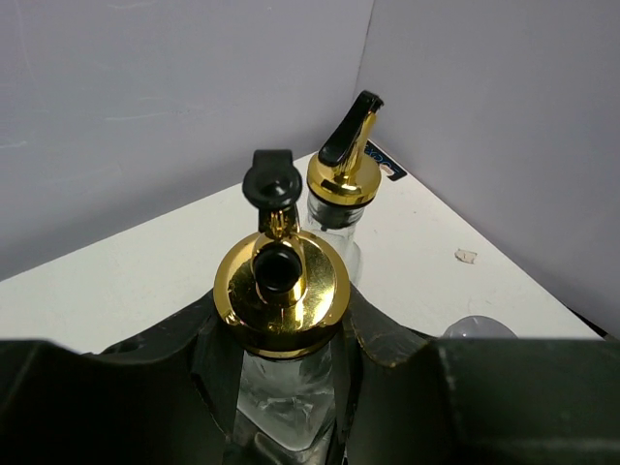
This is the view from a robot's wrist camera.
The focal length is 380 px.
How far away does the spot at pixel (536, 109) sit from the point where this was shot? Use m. Approx. 0.425 m
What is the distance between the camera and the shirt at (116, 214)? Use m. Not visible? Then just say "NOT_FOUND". NOT_FOUND
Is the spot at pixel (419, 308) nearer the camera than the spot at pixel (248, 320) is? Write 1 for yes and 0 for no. 0
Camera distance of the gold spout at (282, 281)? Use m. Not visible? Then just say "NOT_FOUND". Approx. 0.101 m
